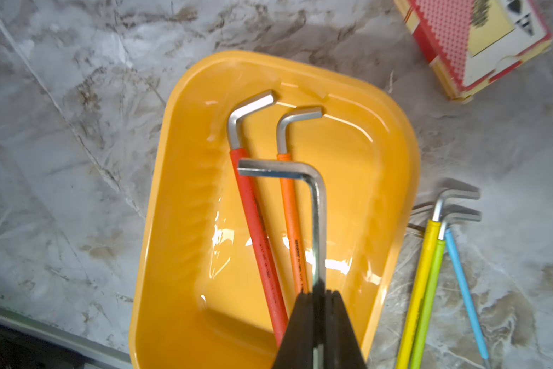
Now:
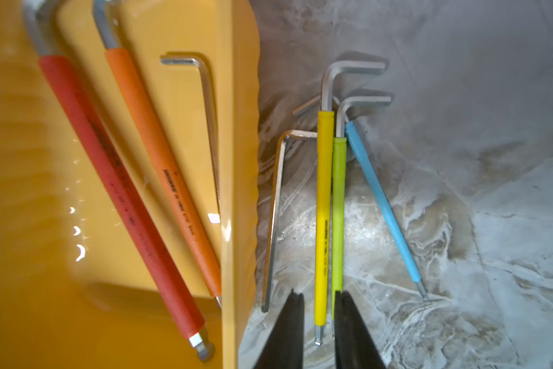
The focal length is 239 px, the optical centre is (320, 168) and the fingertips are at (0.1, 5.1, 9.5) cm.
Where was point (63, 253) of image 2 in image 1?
[194, 283]
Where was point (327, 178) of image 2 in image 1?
[427, 267]
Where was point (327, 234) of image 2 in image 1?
[420, 309]
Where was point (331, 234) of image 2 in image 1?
[422, 309]
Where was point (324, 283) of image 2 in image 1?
[410, 346]
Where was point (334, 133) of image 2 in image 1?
[437, 236]
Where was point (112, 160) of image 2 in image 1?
[262, 226]
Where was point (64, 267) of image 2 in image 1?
[192, 292]
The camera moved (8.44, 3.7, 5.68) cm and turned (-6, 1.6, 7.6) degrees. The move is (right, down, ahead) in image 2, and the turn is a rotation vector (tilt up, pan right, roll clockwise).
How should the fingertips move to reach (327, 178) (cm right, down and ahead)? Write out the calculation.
In image 1: (427, 267)
Lens distortion: small
Without the rotation = (427, 267) rotated by (6, -1.6, -7.6) degrees = (426, 224)
Disparity in x = 426 - 327 = 99 px
Pixels from centre = 426 - 320 = 106 px
Depth = (focal length · move right - pixels from centre · move ahead) / disparity = (239 · 8.44 - 106 · 5.68) / 99 = (2017.16 - 602.08) / 99 = 1415.08 / 99 = 14.3 cm
Right of the camera = (x - centre x) · depth / focal length = (327 - 320) · 14.3 / 239 = 0.4 cm
Down from the camera = (y - centre y) · depth / focal length = (178 - 168) · 14.3 / 239 = 0.6 cm
Offset = (right, down, depth) - fingertips = (0.4, 0.6, 14.3) - (0.1, 5.1, 9.5) = (0.3, -4.5, 4.8) cm
Between the fingers? no
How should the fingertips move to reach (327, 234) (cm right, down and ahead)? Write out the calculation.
In image 1: (420, 309)
Lens distortion: small
Without the rotation = (420, 309) rotated by (6, -1.6, -7.6) degrees = (422, 263)
Disparity in x = 422 - 327 = 95 px
Pixels from centre = 422 - 320 = 102 px
Depth = (focal length · move right - pixels from centre · move ahead) / disparity = (239 · 8.44 - 102 · 5.68) / 95 = (2017.16 - 579.36) / 95 = 1437.8 / 95 = 15.1 cm
Right of the camera ≈ 0.4 cm
Down from the camera ≈ 3.9 cm
Offset = (right, down, depth) - fingertips = (0.4, 3.9, 15.1) - (0.1, 5.1, 9.5) = (0.3, -1.2, 5.6) cm
Between the fingers? no
